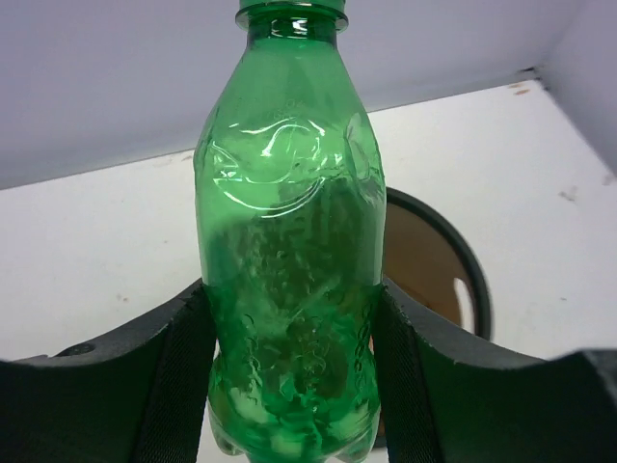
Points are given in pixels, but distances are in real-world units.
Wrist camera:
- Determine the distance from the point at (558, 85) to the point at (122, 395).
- 0.905 meters
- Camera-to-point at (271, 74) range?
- 0.100 meters
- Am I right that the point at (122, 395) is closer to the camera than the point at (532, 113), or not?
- yes
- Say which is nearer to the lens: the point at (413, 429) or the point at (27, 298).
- the point at (413, 429)
